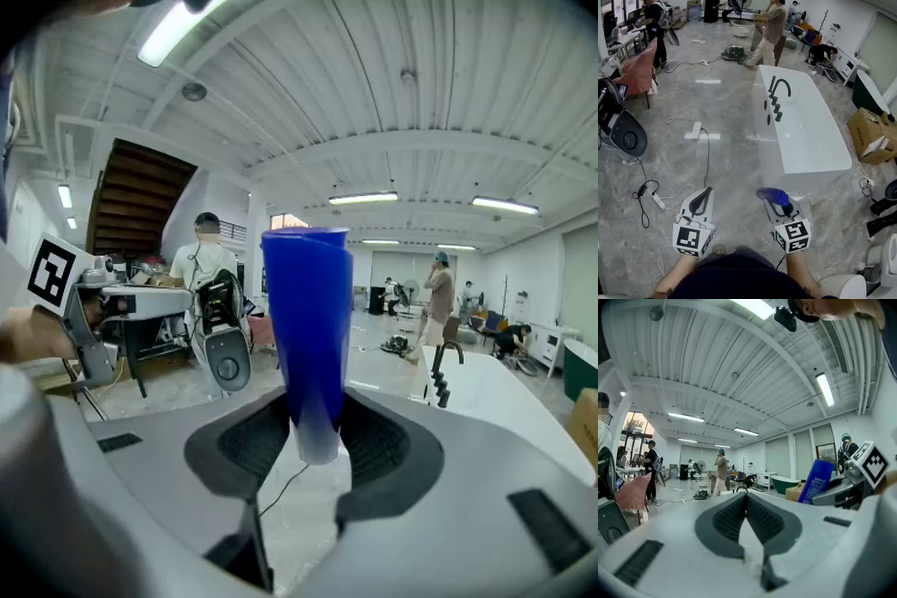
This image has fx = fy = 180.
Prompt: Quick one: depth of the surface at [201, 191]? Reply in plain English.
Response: Estimated at 7.5 feet.

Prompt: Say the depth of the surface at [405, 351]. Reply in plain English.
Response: Around 8.4 feet.

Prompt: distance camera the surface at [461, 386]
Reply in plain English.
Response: It's roughly 3.2 feet from the lens.

